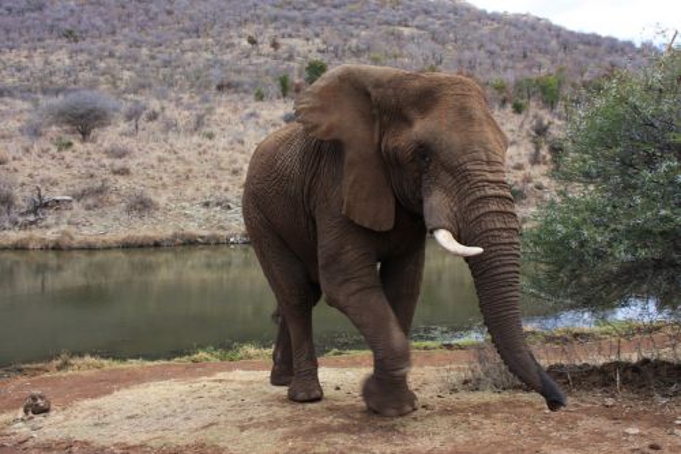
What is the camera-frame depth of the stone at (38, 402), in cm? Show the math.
Edge pixels: (22, 406), (51, 406)
Physical size across the view ≈ 33.2 cm
Size in pixels = 51 - 22 = 29 px
Focal length ≈ 790 px
Depth = focal length · physical size / size in pixels = 790 · 33.2 / 29 = 904.4 cm
